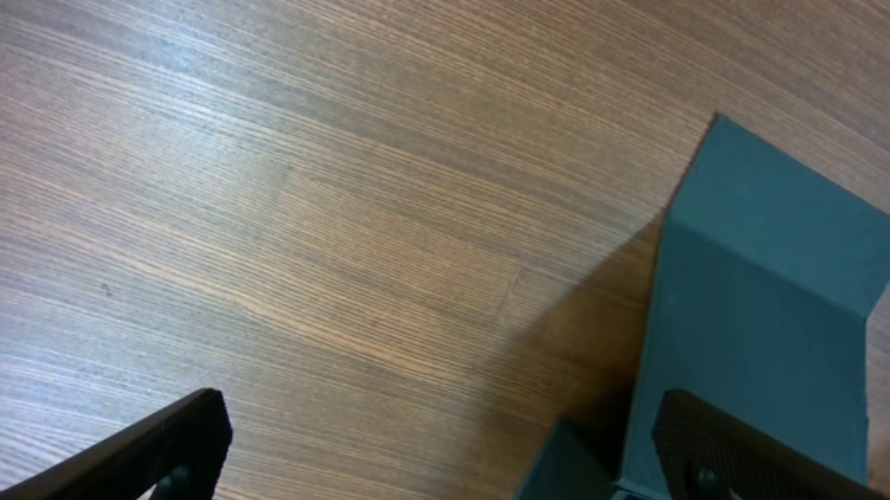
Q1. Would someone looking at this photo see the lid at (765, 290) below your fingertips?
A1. No.

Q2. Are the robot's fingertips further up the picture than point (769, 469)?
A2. Yes.

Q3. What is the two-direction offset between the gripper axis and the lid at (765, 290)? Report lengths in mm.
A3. It's 237 millimetres to the right and 100 millimetres down.

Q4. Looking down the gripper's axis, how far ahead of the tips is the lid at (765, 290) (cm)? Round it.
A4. 21 centimetres.

